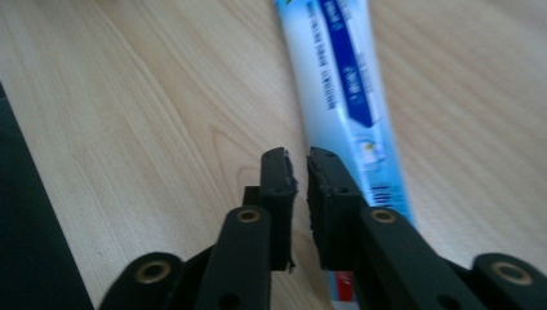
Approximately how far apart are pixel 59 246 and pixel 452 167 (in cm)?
21.0

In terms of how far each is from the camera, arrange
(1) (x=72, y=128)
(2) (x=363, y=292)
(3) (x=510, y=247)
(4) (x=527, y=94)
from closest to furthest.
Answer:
1. (2) (x=363, y=292)
2. (3) (x=510, y=247)
3. (4) (x=527, y=94)
4. (1) (x=72, y=128)

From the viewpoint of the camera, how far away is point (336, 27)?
14.0 centimetres

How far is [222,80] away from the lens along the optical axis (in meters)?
0.172

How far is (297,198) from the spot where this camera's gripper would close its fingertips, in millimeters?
33

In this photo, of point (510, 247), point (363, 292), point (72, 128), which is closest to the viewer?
point (363, 292)

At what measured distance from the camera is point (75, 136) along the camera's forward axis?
0.173m

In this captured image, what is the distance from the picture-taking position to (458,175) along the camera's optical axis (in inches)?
5.39

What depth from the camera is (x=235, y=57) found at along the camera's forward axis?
0.177 metres

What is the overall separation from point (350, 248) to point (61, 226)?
0.527ft

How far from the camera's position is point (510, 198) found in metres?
0.131

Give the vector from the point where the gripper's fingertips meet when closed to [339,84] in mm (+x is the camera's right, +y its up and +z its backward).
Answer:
(22, 39, -18)

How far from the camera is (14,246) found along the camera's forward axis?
0.509ft

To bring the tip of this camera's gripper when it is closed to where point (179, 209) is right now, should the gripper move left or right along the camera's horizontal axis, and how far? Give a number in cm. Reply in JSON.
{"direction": "left", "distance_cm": 5.8}

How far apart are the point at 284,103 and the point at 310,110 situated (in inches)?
0.98

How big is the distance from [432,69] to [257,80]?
3.94 inches

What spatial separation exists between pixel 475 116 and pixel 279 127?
103mm

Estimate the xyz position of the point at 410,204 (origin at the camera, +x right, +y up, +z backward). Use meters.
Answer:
(0.067, -0.024, -0.135)

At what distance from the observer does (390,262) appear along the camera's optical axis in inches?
2.13

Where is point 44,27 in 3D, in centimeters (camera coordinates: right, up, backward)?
(-17.1, 9.5, -20.8)

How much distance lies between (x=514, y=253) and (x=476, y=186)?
3.2cm

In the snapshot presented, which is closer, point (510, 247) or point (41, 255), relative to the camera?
point (510, 247)

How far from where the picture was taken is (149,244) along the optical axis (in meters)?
0.145

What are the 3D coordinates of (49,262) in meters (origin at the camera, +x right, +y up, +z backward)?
(-0.119, -0.058, -0.149)

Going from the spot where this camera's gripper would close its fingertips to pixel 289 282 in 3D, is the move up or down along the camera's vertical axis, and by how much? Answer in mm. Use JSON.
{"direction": "down", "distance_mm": 53}

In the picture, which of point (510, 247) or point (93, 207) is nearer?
point (510, 247)

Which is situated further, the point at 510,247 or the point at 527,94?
the point at 527,94
